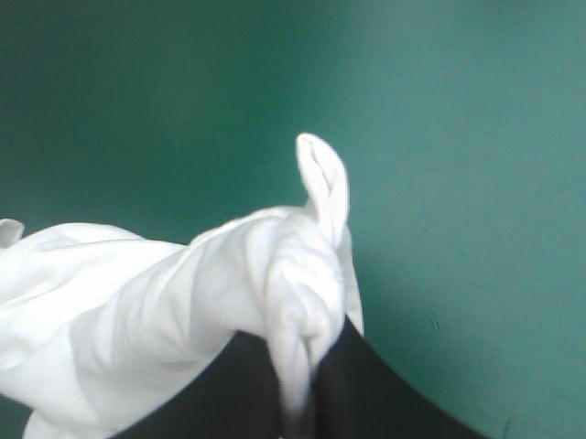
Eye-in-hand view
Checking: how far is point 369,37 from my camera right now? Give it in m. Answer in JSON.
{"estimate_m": 0.291}
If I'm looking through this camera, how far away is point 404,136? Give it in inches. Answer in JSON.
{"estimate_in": 10.5}
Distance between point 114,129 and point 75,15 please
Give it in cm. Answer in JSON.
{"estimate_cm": 10.9}
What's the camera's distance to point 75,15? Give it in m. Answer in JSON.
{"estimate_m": 0.345}
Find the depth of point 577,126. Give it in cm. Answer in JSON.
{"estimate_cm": 24.8}
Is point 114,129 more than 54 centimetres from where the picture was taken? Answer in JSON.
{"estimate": false}
